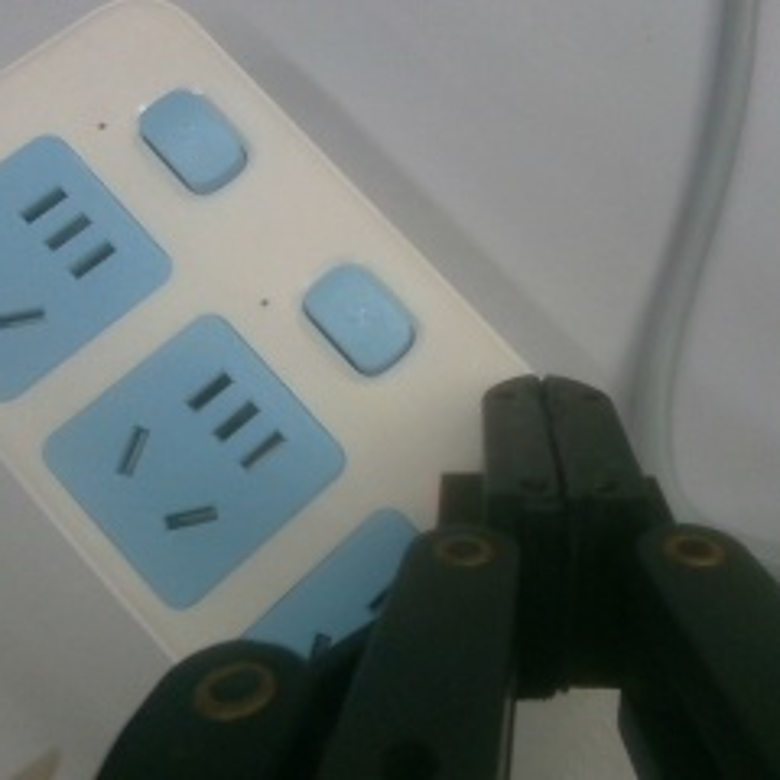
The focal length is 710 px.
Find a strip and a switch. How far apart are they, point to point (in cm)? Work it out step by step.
Strip: at (164, 375), depth ≈ 11.1 cm
Switch: at (359, 320), depth ≈ 11.5 cm
Gap across the image ≈ 3.2 cm
Depth gap = 11.5 - 11.1 = 0.4 cm
Total distance = √(gap across the image² + depth gap²) = √(3.2² + 0.4²) = 3.2 cm
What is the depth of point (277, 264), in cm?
11.7
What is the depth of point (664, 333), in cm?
15.0
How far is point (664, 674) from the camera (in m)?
0.066
